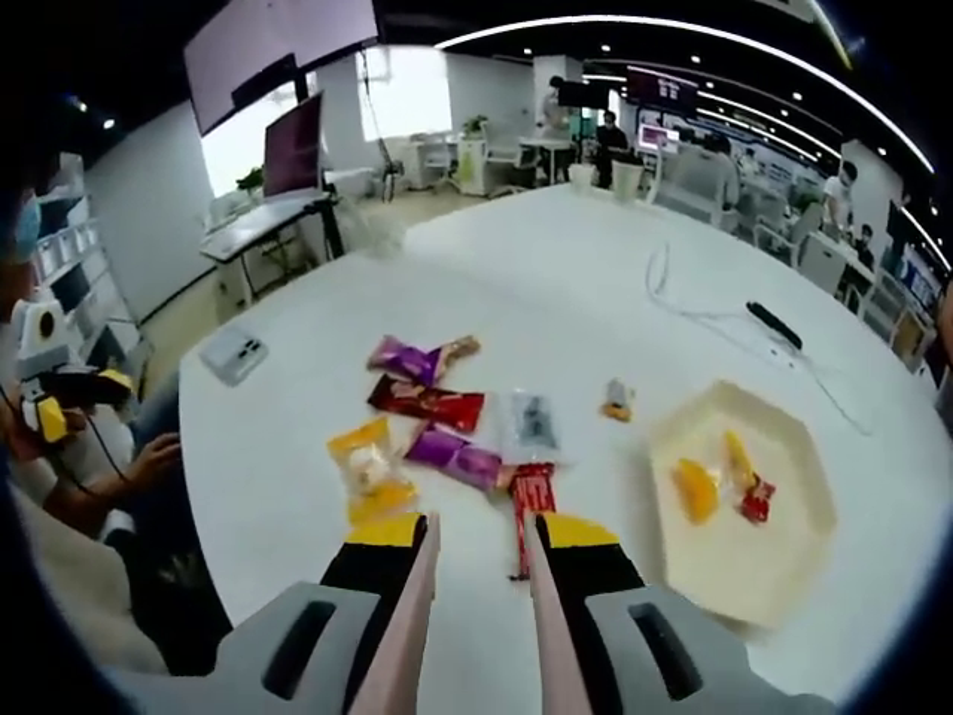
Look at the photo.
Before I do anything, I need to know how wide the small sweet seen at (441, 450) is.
0.028 m.
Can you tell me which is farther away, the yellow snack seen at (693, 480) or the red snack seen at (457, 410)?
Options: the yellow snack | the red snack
the red snack
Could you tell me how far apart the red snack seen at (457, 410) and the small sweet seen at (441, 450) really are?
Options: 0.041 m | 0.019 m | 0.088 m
0.041 m
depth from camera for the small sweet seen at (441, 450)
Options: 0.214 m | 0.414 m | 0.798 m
0.214 m
